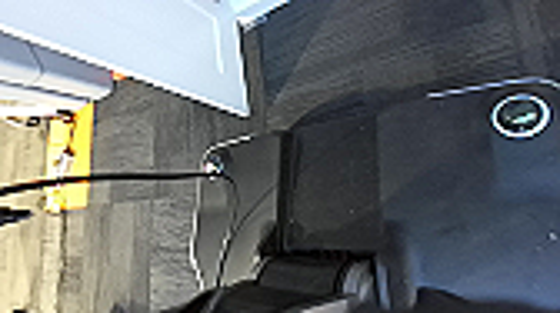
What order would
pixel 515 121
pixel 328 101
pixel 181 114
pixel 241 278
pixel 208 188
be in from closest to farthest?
pixel 515 121 < pixel 241 278 < pixel 208 188 < pixel 328 101 < pixel 181 114

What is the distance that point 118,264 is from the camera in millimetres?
1327

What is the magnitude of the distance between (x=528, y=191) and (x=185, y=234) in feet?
3.338

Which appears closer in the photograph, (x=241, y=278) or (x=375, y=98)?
(x=241, y=278)

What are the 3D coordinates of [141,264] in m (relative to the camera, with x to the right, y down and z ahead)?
(-0.552, 0.449, 1.229)

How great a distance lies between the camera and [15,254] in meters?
2.066

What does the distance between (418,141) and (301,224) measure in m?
0.245

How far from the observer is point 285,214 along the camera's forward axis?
0.559 meters

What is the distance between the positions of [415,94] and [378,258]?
47.5cm

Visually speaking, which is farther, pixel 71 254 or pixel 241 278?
pixel 71 254

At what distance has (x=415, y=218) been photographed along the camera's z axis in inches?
16.22

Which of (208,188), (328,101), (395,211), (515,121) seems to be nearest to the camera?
(515,121)

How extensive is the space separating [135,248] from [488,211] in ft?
4.268

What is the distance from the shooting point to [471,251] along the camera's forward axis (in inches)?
14.35

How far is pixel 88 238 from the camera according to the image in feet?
4.952

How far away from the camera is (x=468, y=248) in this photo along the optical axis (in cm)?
36.7

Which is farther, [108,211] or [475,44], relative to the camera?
[108,211]

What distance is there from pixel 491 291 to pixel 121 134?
151.4cm

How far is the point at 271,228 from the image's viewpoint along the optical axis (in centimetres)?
54.8

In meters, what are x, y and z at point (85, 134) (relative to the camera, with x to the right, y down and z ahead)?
(-1.071, -0.136, 1.662)

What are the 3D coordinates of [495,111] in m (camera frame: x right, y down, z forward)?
(0.290, -0.061, 0.378)

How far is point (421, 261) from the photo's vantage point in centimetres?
39.4

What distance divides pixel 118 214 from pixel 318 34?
118.8cm
